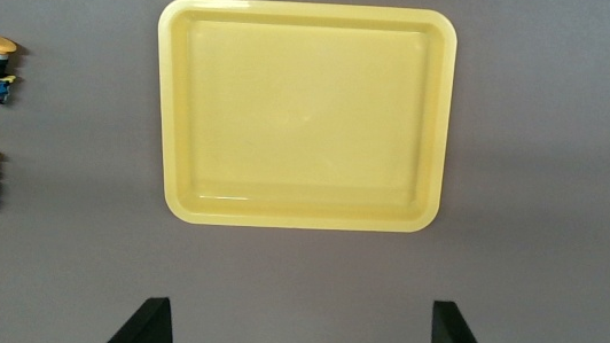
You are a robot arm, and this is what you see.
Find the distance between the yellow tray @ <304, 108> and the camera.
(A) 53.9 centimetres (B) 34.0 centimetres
A
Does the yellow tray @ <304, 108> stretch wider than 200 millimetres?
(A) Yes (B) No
A
